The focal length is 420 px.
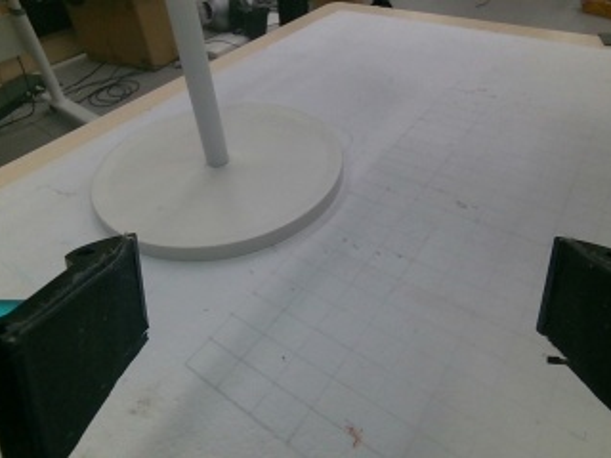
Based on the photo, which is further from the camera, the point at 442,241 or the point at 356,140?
the point at 356,140

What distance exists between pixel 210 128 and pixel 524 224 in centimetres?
24.5

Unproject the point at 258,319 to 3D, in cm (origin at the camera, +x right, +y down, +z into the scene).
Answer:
(-2.8, 5.5, 25.0)

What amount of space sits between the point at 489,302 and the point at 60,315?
241 mm

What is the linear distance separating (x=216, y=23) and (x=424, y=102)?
2.363 metres

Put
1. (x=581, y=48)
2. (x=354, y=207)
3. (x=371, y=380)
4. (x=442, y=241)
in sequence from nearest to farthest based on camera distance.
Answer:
(x=371, y=380), (x=442, y=241), (x=354, y=207), (x=581, y=48)

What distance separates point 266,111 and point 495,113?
0.229m

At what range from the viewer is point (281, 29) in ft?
2.089

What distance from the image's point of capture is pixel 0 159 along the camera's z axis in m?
1.610

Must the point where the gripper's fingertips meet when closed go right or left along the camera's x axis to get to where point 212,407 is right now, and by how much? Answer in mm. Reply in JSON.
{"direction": "left", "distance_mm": 56}

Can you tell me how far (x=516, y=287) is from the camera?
0.846 ft

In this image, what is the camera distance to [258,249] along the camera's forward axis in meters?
0.290

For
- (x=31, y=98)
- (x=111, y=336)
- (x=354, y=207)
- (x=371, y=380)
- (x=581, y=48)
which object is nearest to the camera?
(x=111, y=336)

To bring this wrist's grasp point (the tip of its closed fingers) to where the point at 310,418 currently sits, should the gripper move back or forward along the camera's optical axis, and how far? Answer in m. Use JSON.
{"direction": "forward", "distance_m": 0.092}

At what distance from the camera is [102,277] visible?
7.7cm

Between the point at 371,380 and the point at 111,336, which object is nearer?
the point at 111,336

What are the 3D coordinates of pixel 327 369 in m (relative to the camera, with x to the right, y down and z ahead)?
(0.012, 0.076, 0.225)

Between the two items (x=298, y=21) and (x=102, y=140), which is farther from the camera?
(x=298, y=21)

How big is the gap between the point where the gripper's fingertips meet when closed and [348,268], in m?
0.165

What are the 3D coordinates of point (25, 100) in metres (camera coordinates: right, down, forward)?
(-1.322, -0.609, 1.926)

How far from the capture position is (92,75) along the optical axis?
215.4cm

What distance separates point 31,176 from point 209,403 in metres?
0.294

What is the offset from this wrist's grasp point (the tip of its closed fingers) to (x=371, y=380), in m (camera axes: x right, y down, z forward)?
(0.027, 0.073, 0.105)

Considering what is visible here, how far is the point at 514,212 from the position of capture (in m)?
0.308

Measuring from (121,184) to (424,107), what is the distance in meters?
0.303

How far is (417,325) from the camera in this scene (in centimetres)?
24.2

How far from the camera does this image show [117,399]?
217 millimetres
